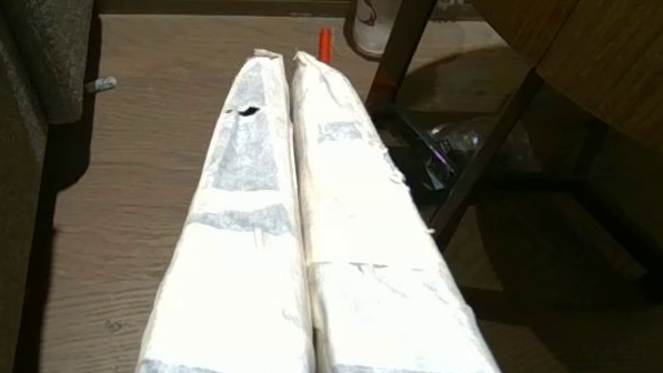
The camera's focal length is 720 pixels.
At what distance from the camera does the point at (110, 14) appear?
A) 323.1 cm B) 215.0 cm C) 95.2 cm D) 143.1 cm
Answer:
C
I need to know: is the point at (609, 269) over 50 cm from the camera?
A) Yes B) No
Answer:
A
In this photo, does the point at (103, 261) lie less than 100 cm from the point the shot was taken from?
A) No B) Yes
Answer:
B
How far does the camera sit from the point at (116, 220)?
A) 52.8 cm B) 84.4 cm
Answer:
B
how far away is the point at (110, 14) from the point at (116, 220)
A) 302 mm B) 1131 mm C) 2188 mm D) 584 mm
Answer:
A
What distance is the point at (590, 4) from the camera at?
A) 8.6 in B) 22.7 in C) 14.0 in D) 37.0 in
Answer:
C
